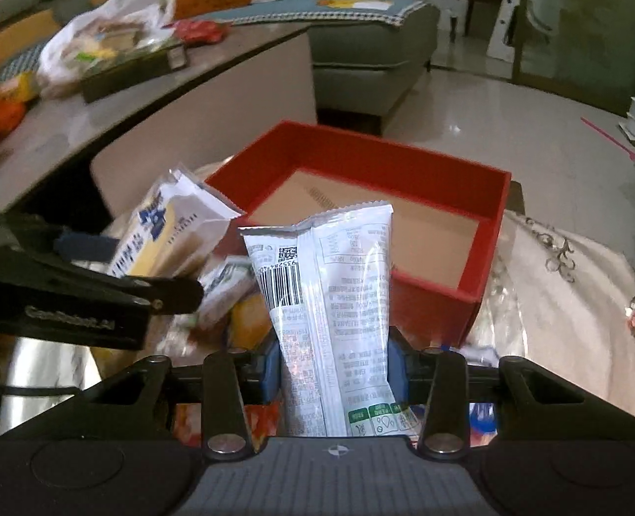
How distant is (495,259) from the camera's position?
353mm

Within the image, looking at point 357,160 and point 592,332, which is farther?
point 357,160

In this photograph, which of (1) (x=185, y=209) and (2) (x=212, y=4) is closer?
(1) (x=185, y=209)

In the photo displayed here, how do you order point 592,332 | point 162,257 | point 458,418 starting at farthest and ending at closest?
point 592,332, point 162,257, point 458,418

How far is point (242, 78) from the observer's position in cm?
58.6

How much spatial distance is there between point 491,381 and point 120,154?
48.3 centimetres

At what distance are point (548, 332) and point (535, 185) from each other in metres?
0.778

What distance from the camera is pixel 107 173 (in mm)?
411

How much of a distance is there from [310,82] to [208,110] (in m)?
0.349

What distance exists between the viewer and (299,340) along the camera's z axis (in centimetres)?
12.7

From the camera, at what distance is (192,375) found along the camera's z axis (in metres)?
0.090

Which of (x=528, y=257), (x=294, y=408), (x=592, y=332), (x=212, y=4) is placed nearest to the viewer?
(x=294, y=408)

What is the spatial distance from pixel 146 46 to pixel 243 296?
511mm

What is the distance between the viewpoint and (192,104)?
1.661 ft

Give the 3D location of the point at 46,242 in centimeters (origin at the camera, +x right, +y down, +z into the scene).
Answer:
(-16.2, -0.8, 17.6)

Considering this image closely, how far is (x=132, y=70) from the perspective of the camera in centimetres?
47.8

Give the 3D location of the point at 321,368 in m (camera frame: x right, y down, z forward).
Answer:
(0.001, 0.038, 0.124)

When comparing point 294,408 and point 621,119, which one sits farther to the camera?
point 621,119

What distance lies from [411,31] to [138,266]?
0.951 meters

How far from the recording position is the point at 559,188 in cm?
87.2

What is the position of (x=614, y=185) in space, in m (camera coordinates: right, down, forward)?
(0.927, -0.223, 0.860)

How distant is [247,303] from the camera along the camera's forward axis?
0.305m

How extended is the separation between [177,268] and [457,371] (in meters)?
0.146
